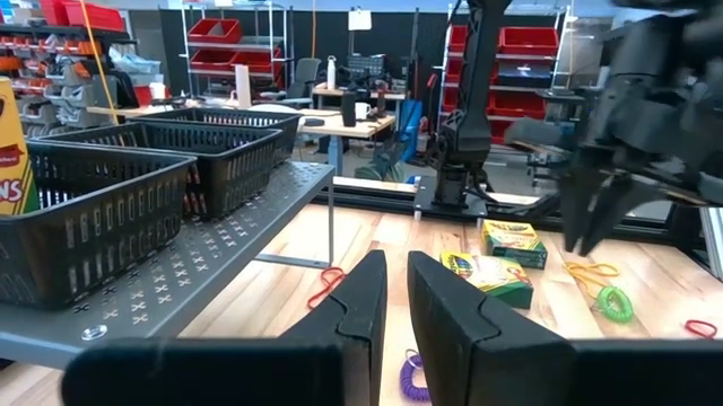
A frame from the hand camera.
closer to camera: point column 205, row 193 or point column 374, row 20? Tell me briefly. The closer one is point column 205, row 193.
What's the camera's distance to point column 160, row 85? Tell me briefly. I'd estimate 2.29 metres.
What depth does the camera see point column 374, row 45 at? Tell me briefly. 3.95 metres or so.
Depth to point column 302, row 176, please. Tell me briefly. The depth is 0.39 metres.
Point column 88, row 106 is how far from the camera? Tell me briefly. 2.16 metres from the camera.
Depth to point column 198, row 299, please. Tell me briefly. Close to 0.19 metres.
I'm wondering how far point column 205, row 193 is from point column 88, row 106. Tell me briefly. They're about 2.51 metres apart.
